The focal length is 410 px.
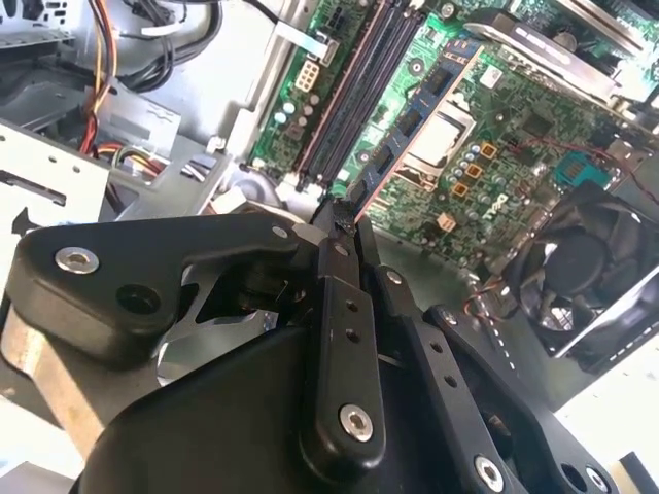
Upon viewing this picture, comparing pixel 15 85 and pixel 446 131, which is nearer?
pixel 15 85

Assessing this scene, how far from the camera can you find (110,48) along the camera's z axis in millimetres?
253

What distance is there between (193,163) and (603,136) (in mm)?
317

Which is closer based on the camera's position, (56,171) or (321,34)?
(56,171)

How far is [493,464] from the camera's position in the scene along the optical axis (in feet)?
0.21

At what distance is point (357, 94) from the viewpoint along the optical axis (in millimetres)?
295

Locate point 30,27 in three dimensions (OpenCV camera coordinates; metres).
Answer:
(-0.187, -0.137, 0.253)

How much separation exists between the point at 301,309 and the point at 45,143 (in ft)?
0.48

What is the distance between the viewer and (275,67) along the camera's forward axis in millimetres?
303

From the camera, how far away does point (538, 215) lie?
350 millimetres

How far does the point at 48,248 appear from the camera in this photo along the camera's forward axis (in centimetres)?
6.9

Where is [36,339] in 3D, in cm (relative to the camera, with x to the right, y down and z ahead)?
(-4.8, 1.5, 6.6)

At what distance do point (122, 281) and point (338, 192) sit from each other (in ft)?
0.91

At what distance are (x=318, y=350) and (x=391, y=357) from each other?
26 millimetres

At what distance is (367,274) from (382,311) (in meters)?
0.02

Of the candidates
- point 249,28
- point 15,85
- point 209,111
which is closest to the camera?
point 15,85

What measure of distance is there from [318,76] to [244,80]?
6.3 cm

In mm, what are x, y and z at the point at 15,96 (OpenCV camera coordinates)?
(-187, -90, 241)

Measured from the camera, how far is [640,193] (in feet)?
0.88

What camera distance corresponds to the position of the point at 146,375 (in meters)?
0.07

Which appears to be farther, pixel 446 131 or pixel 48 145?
pixel 446 131

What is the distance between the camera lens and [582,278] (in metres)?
0.25

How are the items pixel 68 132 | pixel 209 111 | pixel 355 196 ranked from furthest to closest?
pixel 209 111 → pixel 68 132 → pixel 355 196
